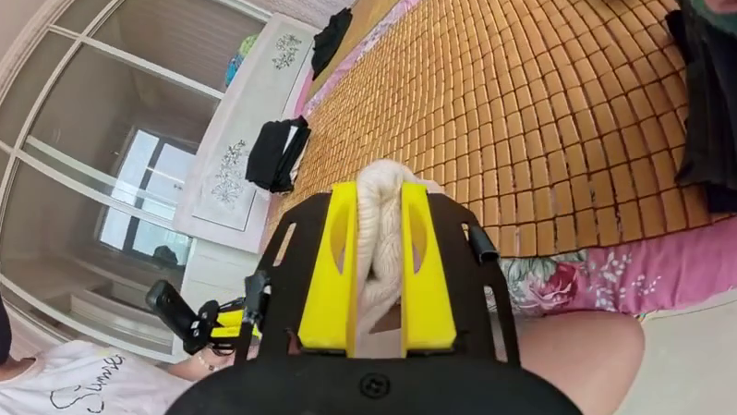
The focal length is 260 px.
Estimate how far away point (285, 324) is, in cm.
6.1
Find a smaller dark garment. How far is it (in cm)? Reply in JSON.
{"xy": [271, 162], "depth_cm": 104.9}
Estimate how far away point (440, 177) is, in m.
0.409
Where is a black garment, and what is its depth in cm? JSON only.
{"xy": [330, 39], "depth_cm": 157.4}
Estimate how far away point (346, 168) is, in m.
0.724
